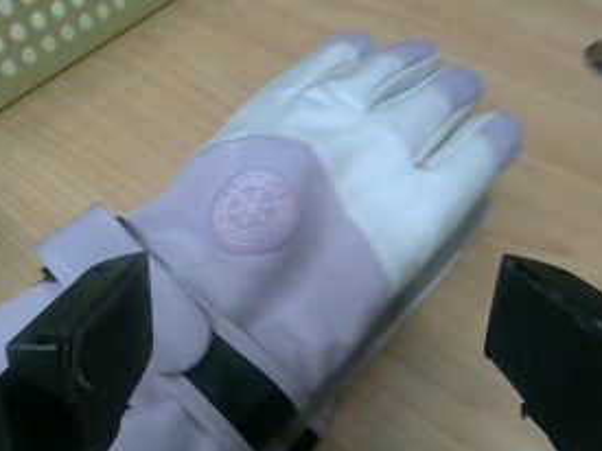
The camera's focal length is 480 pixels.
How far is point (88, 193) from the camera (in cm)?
25.9
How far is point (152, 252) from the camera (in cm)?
15.2
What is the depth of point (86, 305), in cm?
7.5
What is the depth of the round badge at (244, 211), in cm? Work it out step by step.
Real size ≈ 2.7 cm
Edges: (213, 211), (296, 211)
Apparent size = 296 − 213 = 83 px
Distance = focal length × real size / apparent size = 480 × 2.7 / 83 = 15.6 cm
